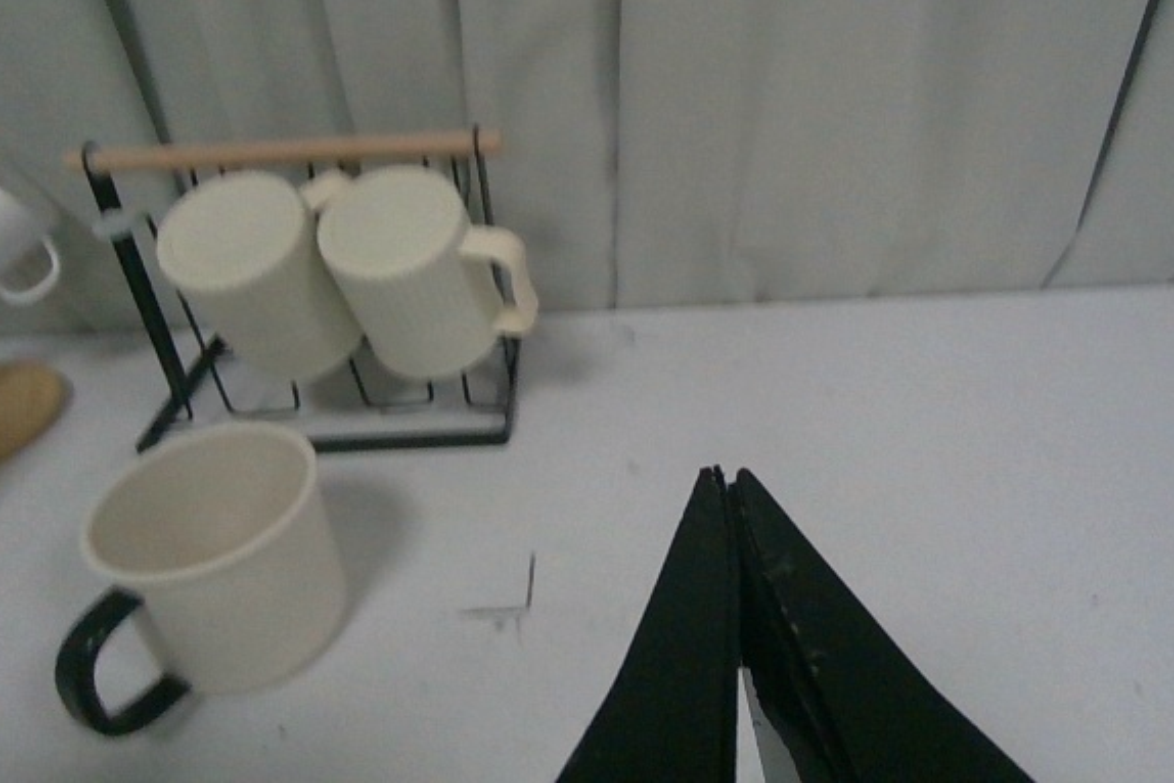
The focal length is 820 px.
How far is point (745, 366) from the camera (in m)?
0.562
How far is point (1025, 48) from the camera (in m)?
0.500
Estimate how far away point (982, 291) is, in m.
0.629
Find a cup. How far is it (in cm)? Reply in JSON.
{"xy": [209, 536], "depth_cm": 39.2}
